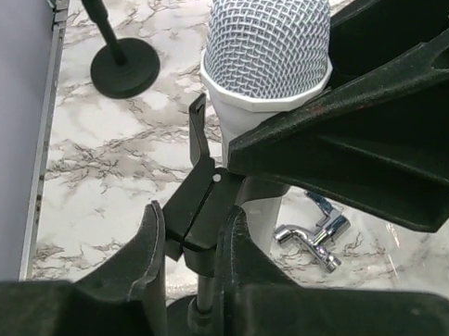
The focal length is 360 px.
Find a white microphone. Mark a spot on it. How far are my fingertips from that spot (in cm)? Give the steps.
Where the fingertips would meet: pixel (202, 218), depth ~ 14.9 cm
White microphone: pixel (265, 62), depth ~ 11.6 cm
Forward = object depth - fingertip depth = 11.6 - 14.9 = -3.3 cm
Right of the fingertips ~ 2.2 cm
Down from the fingertips ~ -5.4 cm
Total distance = sqrt(forward**2 + right**2 + down**2) = sqrt((-3.3)**2 + 2.2**2 + (-5.4)**2) = 6.7 cm
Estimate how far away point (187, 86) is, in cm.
55.1
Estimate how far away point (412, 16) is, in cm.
14.5
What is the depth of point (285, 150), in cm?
13.4
